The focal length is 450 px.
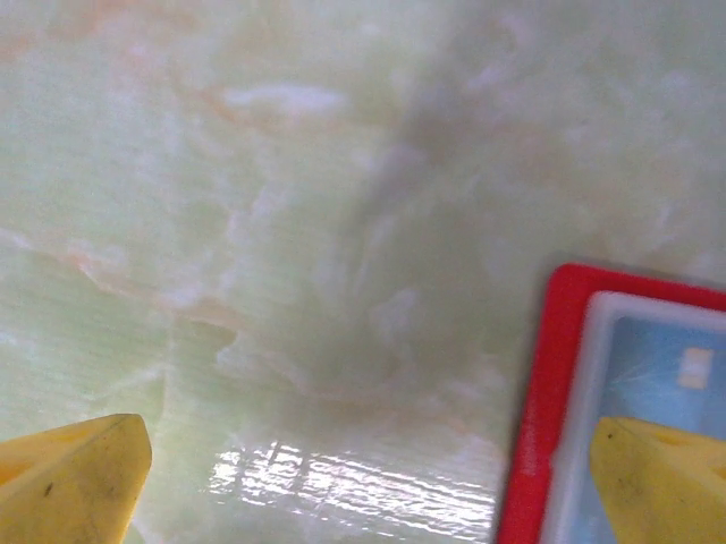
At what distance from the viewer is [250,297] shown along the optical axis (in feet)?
0.374

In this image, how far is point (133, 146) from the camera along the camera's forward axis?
0.109m

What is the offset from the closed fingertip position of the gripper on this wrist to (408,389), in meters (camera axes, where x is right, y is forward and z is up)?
(0.011, 0.026, -0.002)

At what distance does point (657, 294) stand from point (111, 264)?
14.6cm

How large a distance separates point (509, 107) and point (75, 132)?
0.111 metres

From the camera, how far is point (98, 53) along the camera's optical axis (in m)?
0.106

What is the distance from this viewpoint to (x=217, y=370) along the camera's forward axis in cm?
11.4

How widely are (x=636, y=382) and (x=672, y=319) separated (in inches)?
0.78

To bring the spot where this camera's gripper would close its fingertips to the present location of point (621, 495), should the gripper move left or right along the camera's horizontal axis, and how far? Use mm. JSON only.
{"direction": "right", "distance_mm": 48}

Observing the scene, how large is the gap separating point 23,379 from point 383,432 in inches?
3.59

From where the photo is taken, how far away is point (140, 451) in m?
0.092

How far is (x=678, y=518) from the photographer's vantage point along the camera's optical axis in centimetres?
6.9

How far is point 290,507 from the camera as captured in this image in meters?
0.118

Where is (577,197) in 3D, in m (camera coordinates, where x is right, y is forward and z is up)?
(0.061, 0.125, 0.021)

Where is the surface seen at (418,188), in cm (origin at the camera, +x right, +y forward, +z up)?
(1.5, 11.9, 2.2)

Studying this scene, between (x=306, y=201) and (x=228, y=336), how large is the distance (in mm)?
40

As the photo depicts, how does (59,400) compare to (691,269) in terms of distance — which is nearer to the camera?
(59,400)

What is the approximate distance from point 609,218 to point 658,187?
0.059ft

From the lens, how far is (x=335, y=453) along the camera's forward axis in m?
0.119

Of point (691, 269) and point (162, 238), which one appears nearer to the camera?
point (162, 238)

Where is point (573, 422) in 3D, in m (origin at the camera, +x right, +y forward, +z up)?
(0.057, 0.120, -0.041)

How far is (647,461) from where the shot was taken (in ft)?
0.251

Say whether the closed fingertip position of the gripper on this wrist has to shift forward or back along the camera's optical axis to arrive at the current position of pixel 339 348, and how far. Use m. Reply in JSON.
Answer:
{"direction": "forward", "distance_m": 0.023}

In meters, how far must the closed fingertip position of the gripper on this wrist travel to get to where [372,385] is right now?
0.025
